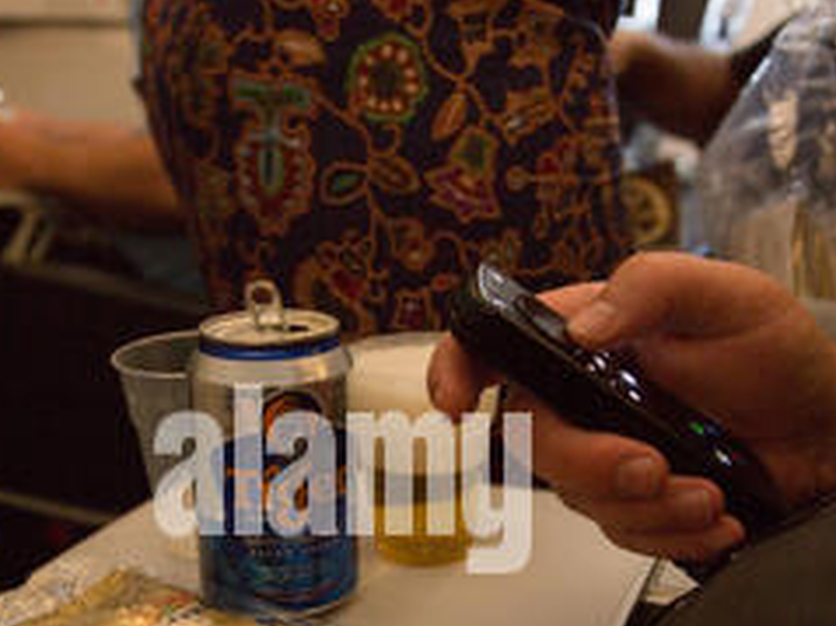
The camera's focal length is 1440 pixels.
- Tell me the distance from the camera to the plastic cup near <414, 466>.
- 571 mm
- Give the true size of the plastic cup near <414, 466> along its longest axis.
- 93 mm
